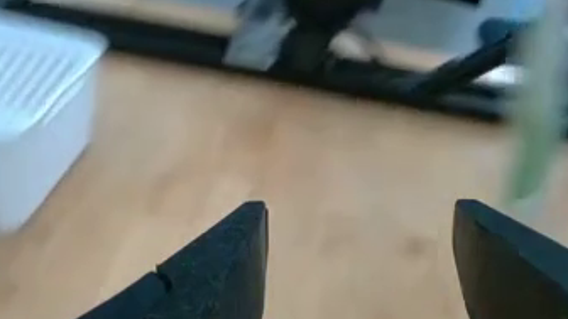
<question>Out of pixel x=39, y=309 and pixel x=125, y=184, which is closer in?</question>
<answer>pixel x=39, y=309</answer>
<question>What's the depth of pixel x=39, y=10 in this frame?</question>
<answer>61.1 cm</answer>
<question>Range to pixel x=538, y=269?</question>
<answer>7.4 cm</answer>
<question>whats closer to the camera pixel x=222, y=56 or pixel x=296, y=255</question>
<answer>pixel x=296, y=255</answer>
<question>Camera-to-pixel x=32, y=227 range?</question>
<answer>38.1 cm</answer>
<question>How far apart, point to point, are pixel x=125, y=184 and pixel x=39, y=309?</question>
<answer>12.2 cm</answer>
